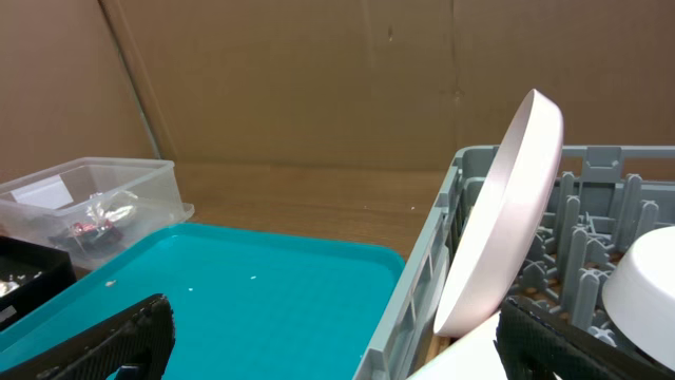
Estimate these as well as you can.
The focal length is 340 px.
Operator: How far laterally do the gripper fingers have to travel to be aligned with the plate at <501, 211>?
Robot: Right 0.082 m
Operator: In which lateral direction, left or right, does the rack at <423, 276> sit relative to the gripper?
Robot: Right
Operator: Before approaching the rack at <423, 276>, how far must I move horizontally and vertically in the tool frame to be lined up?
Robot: Right 0.066 m, down 0.095 m
